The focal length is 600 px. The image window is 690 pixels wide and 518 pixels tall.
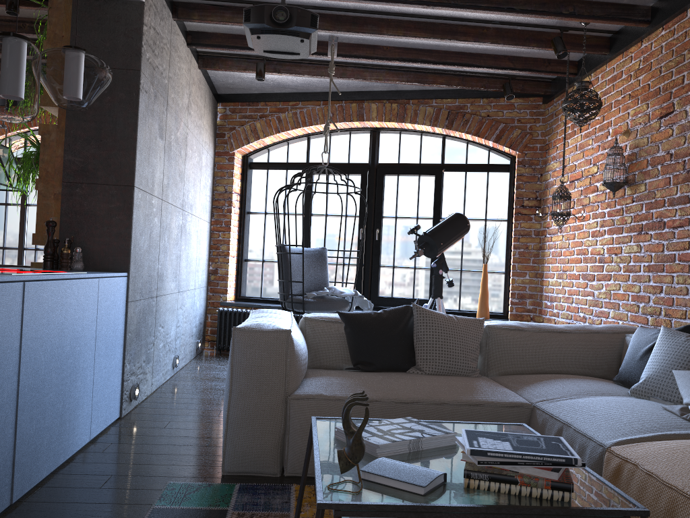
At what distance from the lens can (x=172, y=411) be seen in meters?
3.66

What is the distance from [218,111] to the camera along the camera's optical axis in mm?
6411

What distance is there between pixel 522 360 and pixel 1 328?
258 cm

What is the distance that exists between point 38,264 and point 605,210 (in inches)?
152

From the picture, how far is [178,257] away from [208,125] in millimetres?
1701

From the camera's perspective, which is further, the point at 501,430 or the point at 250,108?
the point at 250,108

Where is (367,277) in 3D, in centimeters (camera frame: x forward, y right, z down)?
(624, 24, 15)

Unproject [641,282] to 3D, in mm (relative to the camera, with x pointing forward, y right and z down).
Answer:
(3907, 1937, 131)

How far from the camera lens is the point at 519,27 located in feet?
14.1

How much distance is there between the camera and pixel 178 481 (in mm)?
2510

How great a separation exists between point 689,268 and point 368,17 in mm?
2661

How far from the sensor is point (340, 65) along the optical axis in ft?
17.3

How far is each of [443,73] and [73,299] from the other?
3874 millimetres

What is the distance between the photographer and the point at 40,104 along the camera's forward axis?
140 inches

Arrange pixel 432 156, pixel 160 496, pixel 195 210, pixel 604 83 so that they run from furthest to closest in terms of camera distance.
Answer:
pixel 432 156, pixel 195 210, pixel 604 83, pixel 160 496

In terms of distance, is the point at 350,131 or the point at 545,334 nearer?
the point at 545,334

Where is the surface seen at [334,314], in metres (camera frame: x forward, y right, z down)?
(3.48, -0.06, 0.30)

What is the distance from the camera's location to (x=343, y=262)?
20.8ft

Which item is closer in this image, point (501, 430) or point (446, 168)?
point (501, 430)

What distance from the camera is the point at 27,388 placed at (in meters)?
2.23

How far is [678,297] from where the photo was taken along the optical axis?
3511 mm

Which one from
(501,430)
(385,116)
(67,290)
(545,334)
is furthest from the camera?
(385,116)

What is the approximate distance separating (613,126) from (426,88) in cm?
199
